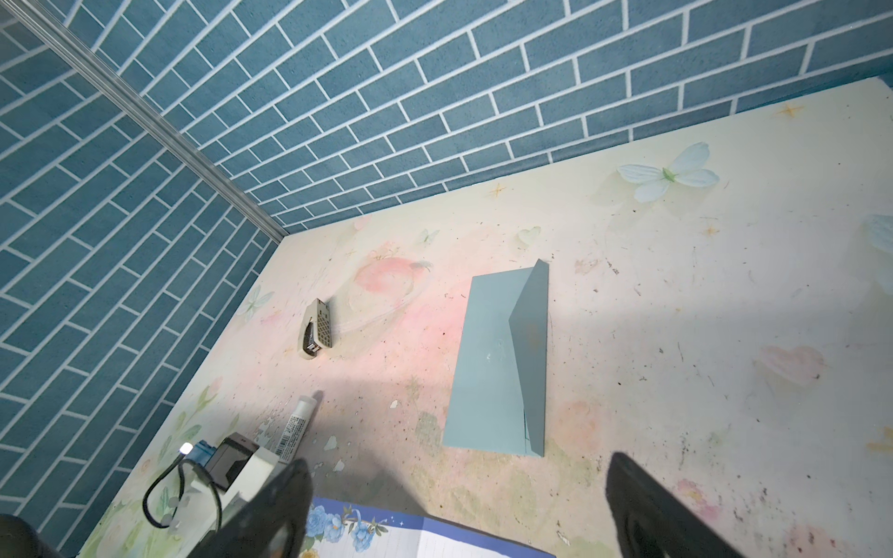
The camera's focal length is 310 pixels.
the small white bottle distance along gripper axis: 242 mm
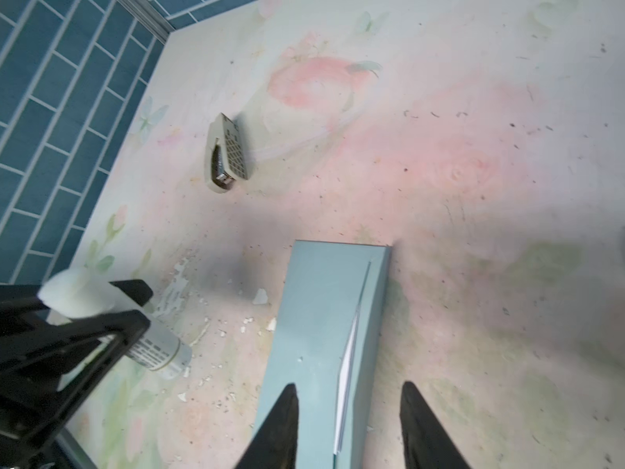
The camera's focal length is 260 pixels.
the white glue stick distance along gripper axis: 52 mm
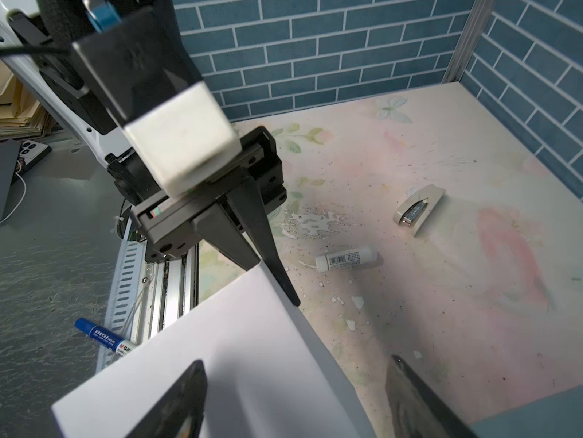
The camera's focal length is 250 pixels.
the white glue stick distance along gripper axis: 273 mm
